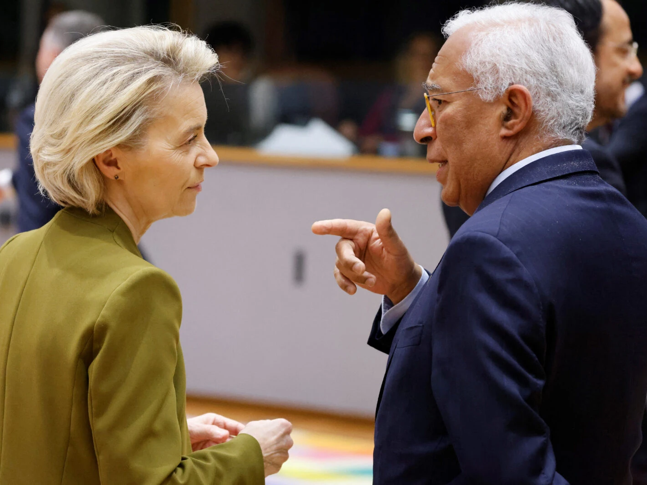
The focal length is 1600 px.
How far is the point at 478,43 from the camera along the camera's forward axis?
261 cm

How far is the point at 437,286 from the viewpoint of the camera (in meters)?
2.41

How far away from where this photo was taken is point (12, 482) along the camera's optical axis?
8.37 feet

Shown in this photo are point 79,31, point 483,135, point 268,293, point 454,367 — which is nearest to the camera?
point 454,367

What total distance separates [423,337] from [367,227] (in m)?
0.93

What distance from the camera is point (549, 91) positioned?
2.53m

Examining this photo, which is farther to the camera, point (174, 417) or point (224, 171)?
point (224, 171)

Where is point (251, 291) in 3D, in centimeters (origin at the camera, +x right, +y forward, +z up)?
(-41, 906, -28)

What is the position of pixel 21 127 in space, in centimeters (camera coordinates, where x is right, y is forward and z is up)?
(-113, 598, 43)

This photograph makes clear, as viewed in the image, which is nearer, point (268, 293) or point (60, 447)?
point (60, 447)

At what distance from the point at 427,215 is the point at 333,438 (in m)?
1.26

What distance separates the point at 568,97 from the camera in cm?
255

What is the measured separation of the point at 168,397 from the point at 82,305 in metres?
0.19

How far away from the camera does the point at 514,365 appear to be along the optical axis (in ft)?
7.09

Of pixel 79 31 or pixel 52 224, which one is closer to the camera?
pixel 52 224

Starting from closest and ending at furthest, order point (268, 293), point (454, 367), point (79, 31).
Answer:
point (454, 367), point (79, 31), point (268, 293)

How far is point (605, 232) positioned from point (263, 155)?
663 cm

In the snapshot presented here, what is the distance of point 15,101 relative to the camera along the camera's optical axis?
33.9 feet

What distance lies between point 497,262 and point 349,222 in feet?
3.66

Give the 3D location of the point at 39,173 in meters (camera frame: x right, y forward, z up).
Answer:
(-0.49, 2.73, 0.12)

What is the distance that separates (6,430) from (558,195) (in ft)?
3.15

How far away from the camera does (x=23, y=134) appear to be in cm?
594

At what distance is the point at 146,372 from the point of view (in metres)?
2.38
